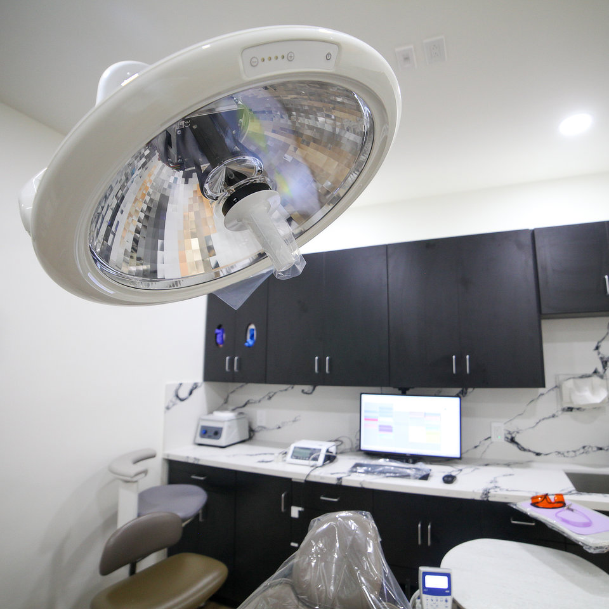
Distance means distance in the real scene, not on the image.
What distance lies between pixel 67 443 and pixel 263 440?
141cm

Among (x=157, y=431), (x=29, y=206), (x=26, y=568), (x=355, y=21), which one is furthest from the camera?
(x=157, y=431)

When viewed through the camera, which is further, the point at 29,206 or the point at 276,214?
the point at 276,214

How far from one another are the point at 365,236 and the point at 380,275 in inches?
22.6

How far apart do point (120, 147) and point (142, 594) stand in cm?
202

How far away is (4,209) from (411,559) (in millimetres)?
2606

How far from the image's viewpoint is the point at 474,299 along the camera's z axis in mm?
2393

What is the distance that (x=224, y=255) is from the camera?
2.02ft

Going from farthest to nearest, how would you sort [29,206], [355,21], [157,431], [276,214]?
[157,431]
[355,21]
[276,214]
[29,206]

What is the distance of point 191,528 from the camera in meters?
2.58

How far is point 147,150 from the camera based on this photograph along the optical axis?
1.40ft

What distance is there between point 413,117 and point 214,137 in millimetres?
1880

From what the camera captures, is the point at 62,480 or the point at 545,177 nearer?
the point at 62,480

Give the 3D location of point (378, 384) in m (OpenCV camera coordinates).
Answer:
(0.46, 0.50, 2.52)

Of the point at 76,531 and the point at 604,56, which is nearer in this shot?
the point at 604,56

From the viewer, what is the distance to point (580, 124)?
2.07 metres

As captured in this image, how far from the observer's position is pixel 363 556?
966mm

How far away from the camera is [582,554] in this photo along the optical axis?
1808 mm

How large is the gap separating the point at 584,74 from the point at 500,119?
379 millimetres

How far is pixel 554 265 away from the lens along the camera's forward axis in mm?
2279

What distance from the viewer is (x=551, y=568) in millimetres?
1323

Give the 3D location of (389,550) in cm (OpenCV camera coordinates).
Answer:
(43, 125, 205)

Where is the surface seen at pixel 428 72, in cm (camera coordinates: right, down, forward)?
(53, -100, 174)
